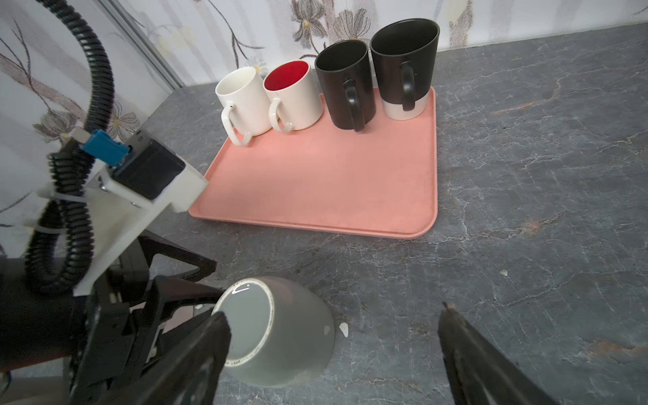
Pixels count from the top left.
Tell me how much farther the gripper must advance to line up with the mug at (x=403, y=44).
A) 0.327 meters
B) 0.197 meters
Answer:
A
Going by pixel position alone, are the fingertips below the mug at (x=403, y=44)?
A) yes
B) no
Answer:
A
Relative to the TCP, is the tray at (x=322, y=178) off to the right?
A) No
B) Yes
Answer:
A
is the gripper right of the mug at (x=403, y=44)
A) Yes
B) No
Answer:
B
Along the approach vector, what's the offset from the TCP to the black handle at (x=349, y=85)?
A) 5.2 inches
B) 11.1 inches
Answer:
B
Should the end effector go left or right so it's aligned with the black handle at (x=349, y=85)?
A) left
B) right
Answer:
B
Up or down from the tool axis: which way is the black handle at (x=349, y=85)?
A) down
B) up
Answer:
B
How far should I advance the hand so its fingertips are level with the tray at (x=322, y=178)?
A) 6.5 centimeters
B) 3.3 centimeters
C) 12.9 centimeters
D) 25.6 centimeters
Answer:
D
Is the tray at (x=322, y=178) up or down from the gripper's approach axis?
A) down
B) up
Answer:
A
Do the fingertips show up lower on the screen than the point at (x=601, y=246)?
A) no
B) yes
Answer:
B
